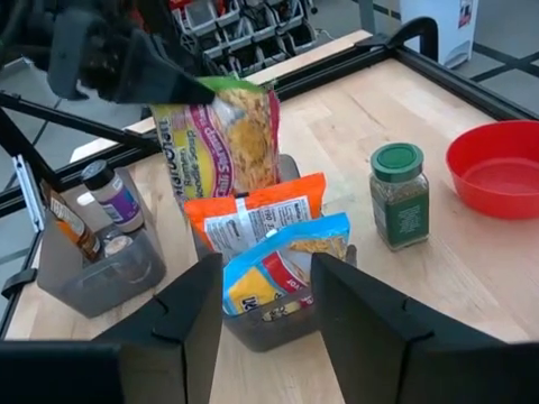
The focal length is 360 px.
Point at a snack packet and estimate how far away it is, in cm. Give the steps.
Location: (233, 220)
Edge pixels: (198, 232), (320, 207)
Span in pixels = sqrt((320 - 198)^2 + (232 - 207)^2) = 125 px
Real span: about 10.9 cm
Depth = focal length * real span / span in pixels = 360 * 10.9 / 125 = 31.4 cm
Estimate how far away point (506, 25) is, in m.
2.242
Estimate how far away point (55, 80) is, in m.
0.235
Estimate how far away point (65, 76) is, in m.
0.233
